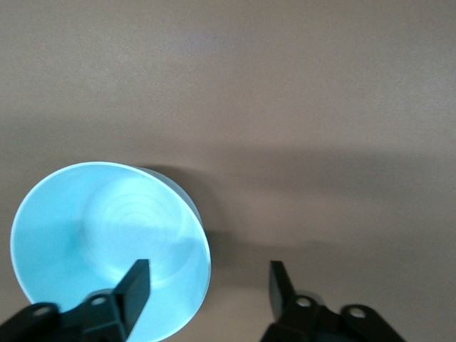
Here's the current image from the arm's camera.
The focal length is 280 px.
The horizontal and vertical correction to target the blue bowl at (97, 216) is 3.2 in left and 1.0 in up.
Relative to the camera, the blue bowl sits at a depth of 7.6 in.
